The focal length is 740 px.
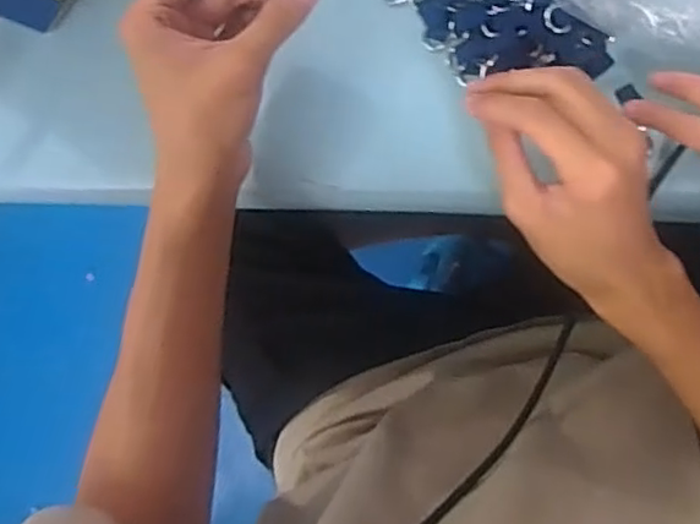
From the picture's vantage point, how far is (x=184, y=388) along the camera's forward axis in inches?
17.62

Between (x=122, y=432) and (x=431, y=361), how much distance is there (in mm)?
268

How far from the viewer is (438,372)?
619 mm

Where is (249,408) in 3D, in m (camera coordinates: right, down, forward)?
(-0.087, 0.124, 0.715)

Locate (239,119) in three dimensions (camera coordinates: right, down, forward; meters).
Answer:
(-0.058, -0.078, 0.394)

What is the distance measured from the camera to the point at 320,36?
1.537ft

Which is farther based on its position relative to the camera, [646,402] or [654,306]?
[646,402]

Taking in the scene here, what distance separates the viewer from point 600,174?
13.77 inches

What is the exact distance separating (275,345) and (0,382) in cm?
101.3

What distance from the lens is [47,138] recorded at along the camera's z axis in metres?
0.52

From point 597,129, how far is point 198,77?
0.684ft

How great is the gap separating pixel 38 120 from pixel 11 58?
0.154 feet

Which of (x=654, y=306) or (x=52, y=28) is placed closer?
(x=654, y=306)

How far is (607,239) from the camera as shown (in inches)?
14.93

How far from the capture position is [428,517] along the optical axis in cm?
44.9

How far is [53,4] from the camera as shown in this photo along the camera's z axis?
0.48 metres

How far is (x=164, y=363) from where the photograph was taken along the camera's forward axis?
438mm

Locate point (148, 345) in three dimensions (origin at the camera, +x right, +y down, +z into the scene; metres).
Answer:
(-0.109, 0.042, 0.435)

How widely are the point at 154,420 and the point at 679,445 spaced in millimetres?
331

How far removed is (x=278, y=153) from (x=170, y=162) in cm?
10.2
